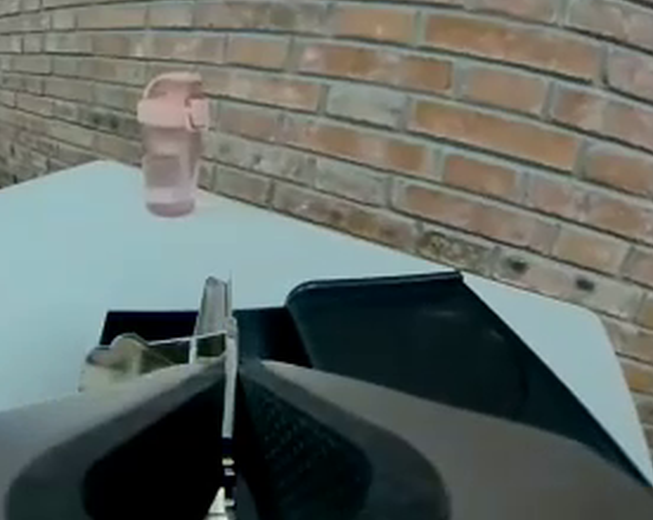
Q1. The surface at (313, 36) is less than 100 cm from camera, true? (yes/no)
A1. Yes

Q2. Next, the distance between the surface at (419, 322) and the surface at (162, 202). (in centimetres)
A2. Estimated: 35.7 cm.

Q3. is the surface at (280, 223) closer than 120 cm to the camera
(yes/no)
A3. Yes

